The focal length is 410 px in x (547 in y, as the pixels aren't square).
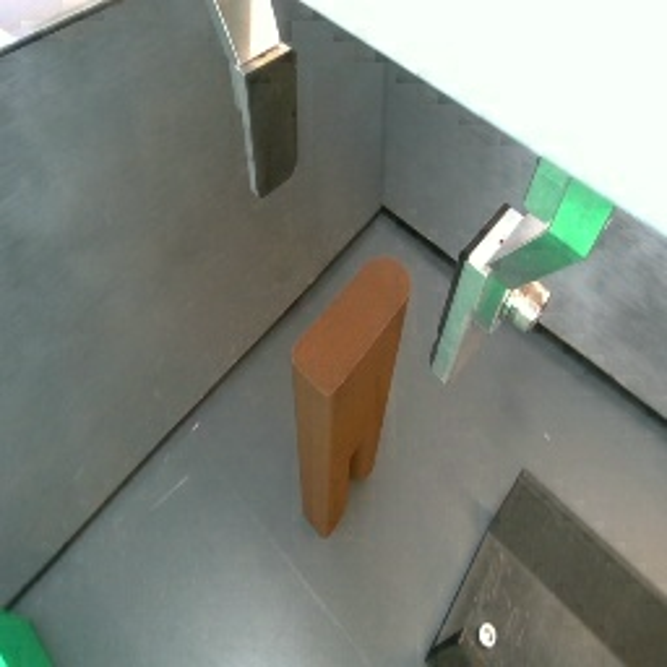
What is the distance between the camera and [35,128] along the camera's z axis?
0.835ft

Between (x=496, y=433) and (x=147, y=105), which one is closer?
(x=147, y=105)

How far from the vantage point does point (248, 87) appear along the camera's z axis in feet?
0.359

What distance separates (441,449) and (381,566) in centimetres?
8.1

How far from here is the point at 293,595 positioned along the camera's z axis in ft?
0.868

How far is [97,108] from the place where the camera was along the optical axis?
27.3 cm

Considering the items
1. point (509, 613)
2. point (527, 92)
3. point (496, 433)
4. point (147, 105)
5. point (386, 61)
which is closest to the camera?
point (527, 92)

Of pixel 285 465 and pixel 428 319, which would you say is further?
pixel 428 319

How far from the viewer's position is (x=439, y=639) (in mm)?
249

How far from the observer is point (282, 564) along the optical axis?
273 mm

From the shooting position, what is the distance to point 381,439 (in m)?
0.314

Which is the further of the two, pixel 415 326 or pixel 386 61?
pixel 386 61

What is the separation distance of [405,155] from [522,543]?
281 mm

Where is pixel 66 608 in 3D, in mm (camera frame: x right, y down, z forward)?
(-167, 131, 259)

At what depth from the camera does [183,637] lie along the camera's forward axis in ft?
0.831

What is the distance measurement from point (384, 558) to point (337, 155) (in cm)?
26.6

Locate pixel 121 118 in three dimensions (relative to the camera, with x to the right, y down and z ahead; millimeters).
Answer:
(-142, -114, 281)

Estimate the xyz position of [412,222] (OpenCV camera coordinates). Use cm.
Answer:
(8.6, -8.5, 40.5)

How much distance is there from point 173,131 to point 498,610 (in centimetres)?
33.3

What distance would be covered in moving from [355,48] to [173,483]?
13.15 inches

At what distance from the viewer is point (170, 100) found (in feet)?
0.980

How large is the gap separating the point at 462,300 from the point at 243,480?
22.7cm

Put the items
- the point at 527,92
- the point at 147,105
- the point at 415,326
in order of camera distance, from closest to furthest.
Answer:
the point at 527,92, the point at 147,105, the point at 415,326
